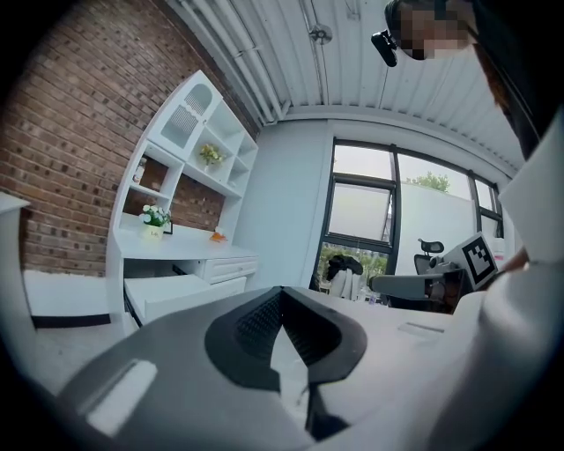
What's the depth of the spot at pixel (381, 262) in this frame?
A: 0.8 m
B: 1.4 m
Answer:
B
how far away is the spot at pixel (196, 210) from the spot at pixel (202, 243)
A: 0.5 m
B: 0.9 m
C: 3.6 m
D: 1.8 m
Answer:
A
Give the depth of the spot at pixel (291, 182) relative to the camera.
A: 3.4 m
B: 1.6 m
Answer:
B
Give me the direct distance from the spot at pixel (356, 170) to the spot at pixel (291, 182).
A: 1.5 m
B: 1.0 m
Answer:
B
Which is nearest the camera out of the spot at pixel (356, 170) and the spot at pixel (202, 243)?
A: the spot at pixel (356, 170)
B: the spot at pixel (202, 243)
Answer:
B
